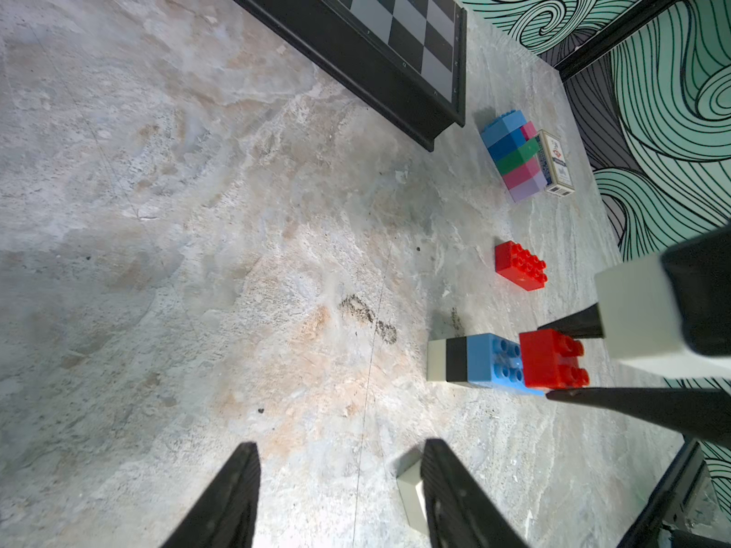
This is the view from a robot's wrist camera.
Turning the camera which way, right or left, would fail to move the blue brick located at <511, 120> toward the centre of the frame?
Left.
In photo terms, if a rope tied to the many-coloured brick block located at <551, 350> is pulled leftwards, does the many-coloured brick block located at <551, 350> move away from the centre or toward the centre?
Toward the centre.
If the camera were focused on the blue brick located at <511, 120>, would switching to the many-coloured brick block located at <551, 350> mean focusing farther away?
No.
